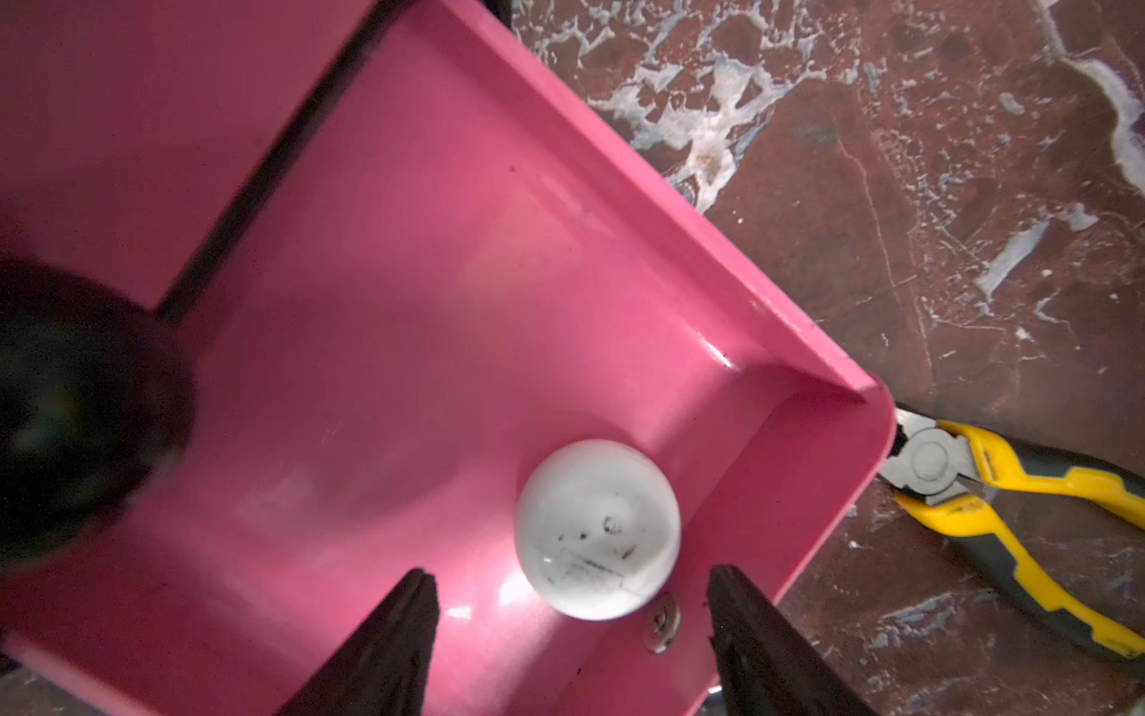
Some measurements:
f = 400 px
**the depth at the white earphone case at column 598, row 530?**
Approx. 111 mm

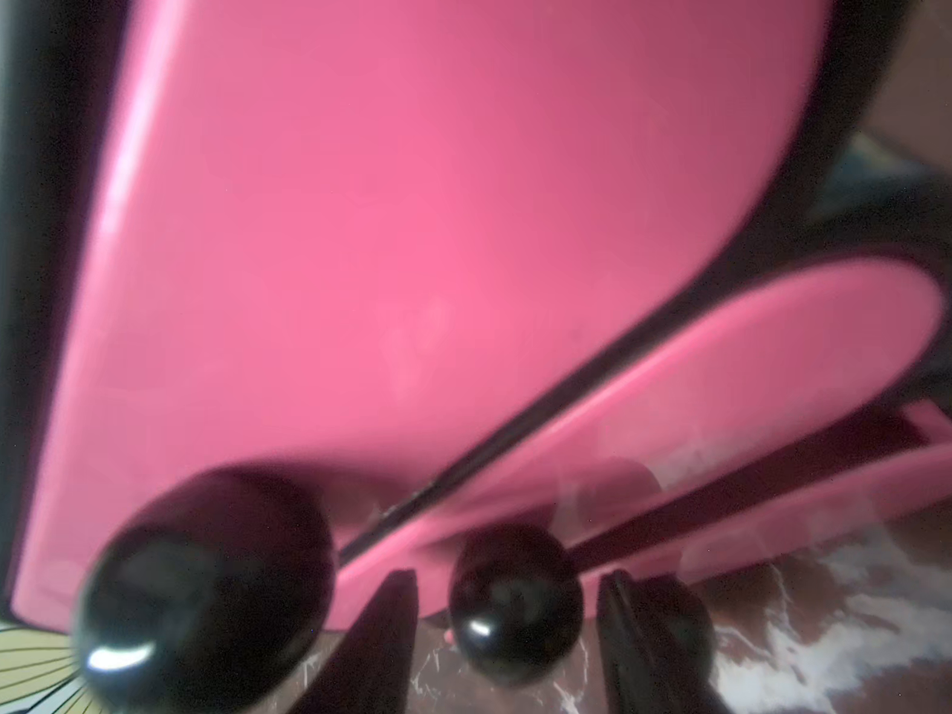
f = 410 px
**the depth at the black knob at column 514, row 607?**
Approx. 84 mm

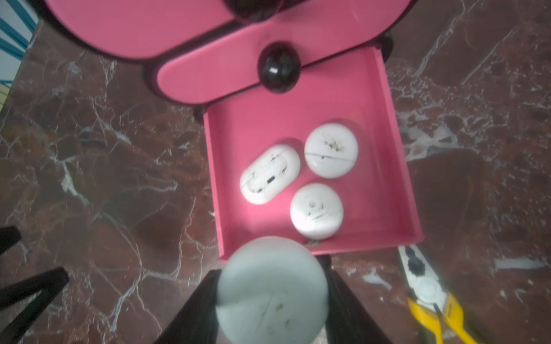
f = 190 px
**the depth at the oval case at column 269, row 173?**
Approx. 187 mm

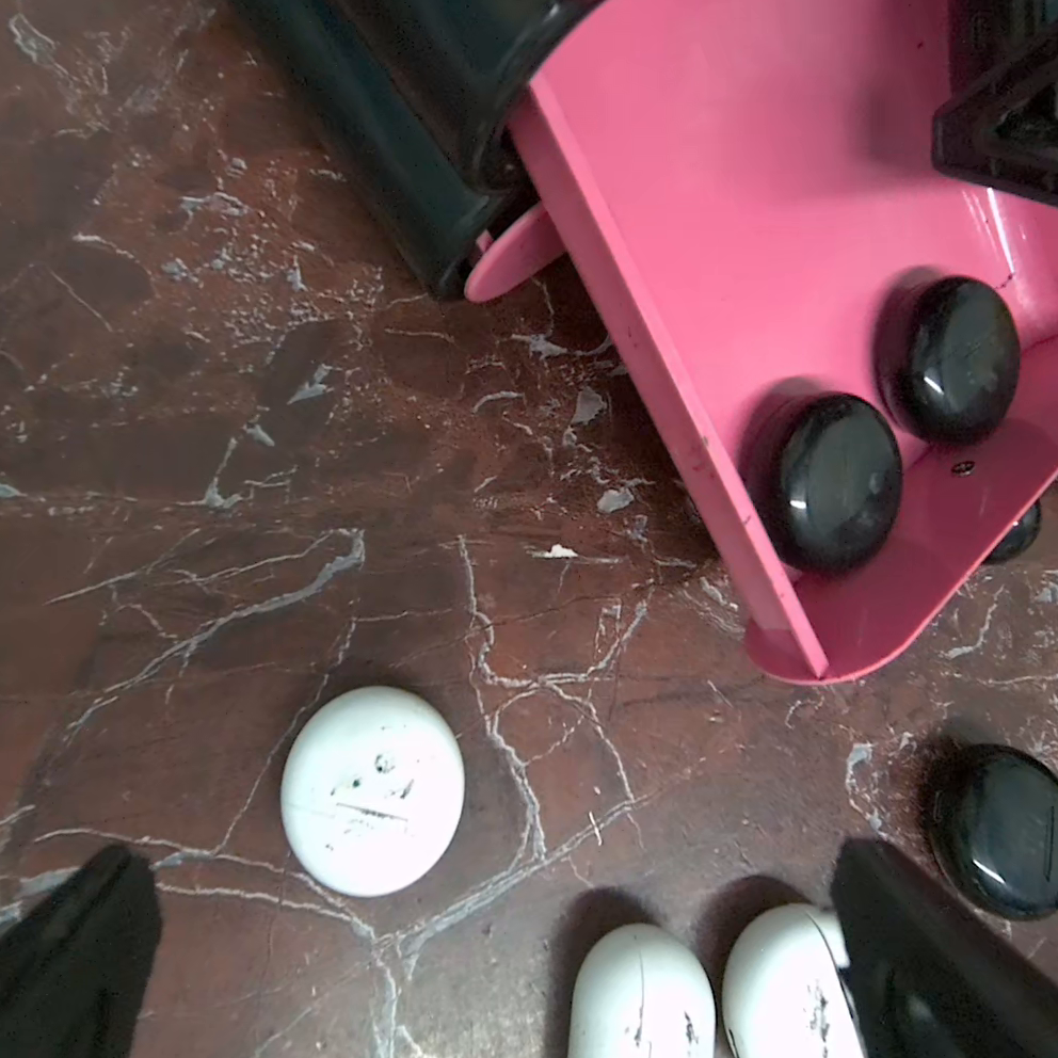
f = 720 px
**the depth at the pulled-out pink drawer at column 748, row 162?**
Approx. 207 mm

